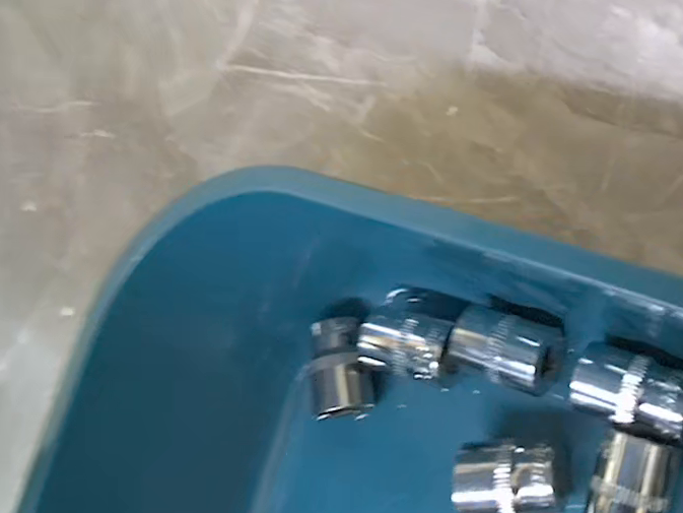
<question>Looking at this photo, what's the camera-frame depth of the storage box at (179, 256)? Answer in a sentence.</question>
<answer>In this image, the depth of the storage box at (179, 256) is roughly 7.1 inches.</answer>
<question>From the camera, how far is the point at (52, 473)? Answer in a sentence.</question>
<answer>The point at (52, 473) appears at a camera distance of 7.2 inches.</answer>
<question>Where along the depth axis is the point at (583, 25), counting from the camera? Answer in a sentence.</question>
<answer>From where the picture was taken, the point at (583, 25) is about 7.7 inches away.</answer>
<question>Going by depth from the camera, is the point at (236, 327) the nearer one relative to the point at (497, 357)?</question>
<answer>no</answer>
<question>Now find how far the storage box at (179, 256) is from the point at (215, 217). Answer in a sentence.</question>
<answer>From the point at (215, 217) to the storage box at (179, 256) it is 0.6 inches.</answer>
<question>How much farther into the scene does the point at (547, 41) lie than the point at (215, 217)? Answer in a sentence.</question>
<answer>Along the optical axis, the point at (547, 41) is offset behind the point at (215, 217) by 1.2 inches.</answer>
